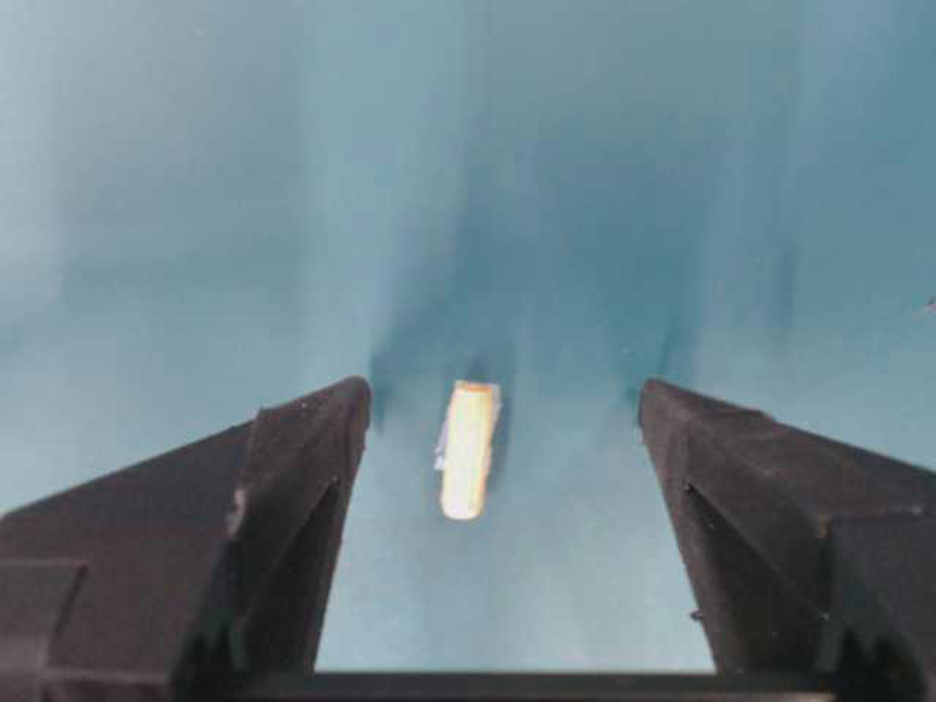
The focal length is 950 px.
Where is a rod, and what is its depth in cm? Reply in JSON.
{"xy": [465, 449], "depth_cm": 16.0}
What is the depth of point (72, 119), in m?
0.15
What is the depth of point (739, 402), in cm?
16.4
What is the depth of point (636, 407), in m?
0.16
